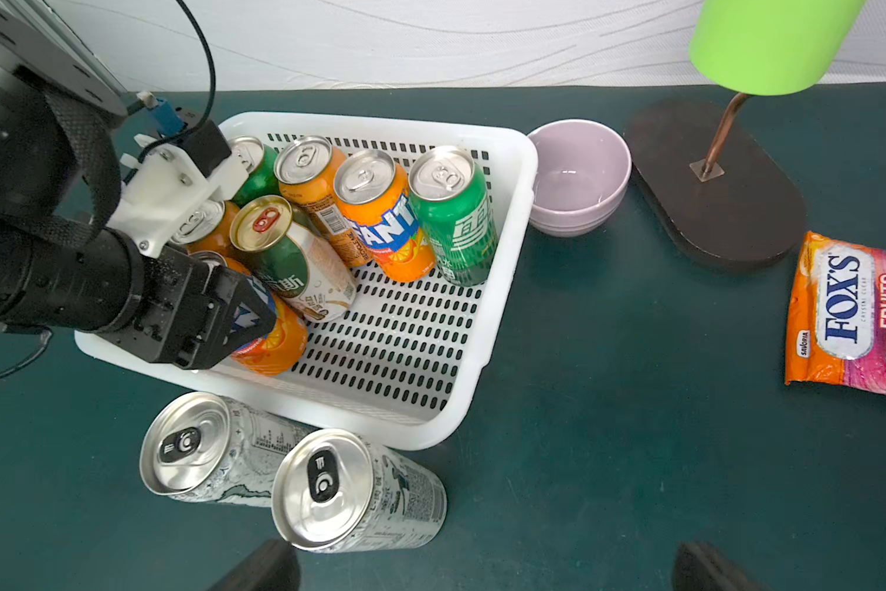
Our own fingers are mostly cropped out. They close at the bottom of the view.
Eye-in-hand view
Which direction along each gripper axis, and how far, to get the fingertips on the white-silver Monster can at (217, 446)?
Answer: left by 14.6 centimetres, down by 5.9 centimetres and forward by 10.8 centimetres
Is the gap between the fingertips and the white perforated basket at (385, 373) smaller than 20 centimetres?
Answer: no
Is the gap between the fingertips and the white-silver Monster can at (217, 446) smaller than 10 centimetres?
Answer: no
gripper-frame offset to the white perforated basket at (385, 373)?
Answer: left by 9.1 centimetres, down by 11.2 centimetres and forward by 27.1 centimetres
